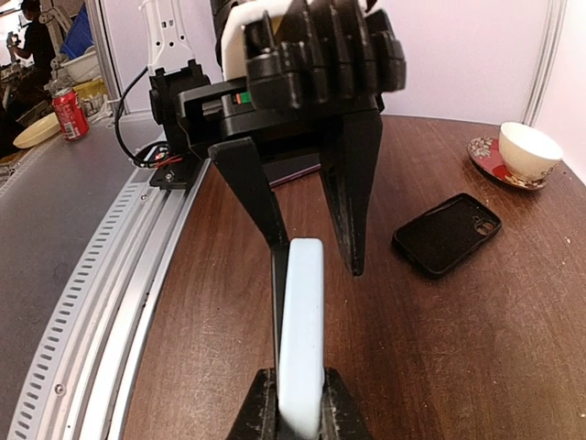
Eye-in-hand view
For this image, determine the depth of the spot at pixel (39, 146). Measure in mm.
Looks like 575mm.
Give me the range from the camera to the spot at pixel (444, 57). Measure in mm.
Around 547mm.
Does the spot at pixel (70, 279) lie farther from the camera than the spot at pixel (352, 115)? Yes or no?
Yes.
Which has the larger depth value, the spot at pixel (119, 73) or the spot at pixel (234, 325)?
That's the spot at pixel (119, 73).
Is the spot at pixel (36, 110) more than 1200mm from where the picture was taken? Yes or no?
Yes.
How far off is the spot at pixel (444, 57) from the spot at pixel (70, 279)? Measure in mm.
Estimated: 756mm.
